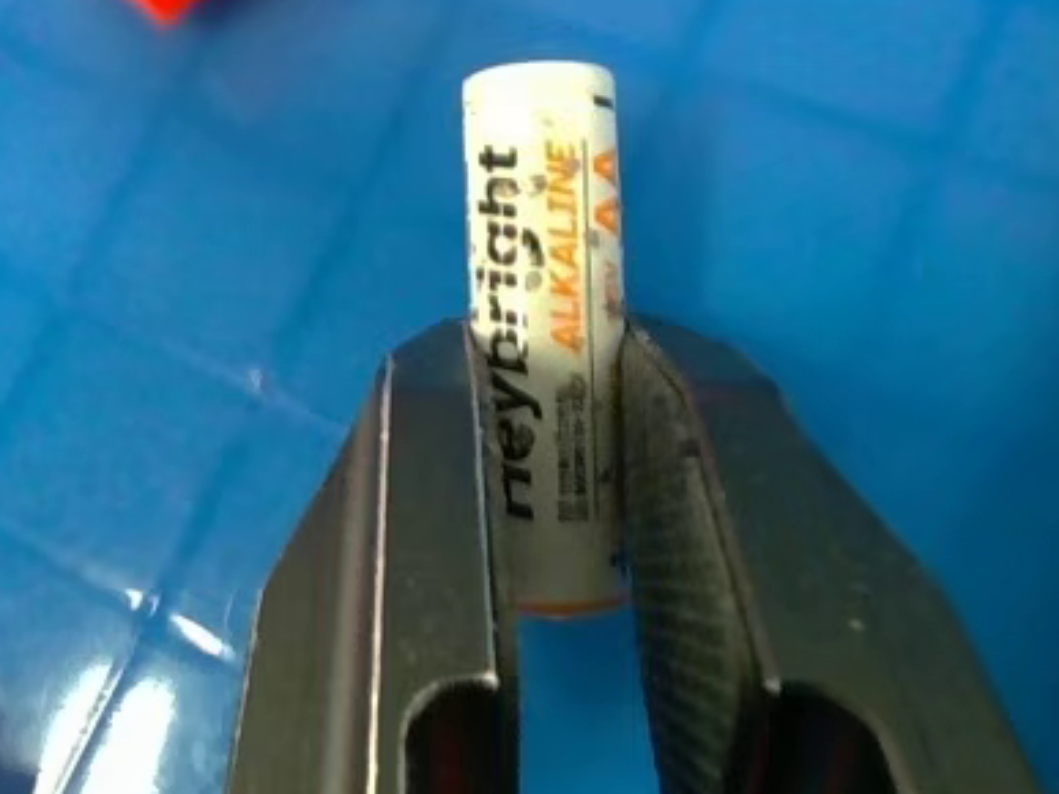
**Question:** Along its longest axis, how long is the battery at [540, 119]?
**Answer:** 4.8 cm

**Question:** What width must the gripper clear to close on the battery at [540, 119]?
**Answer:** 1.2 cm

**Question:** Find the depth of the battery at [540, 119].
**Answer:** 9.6 cm

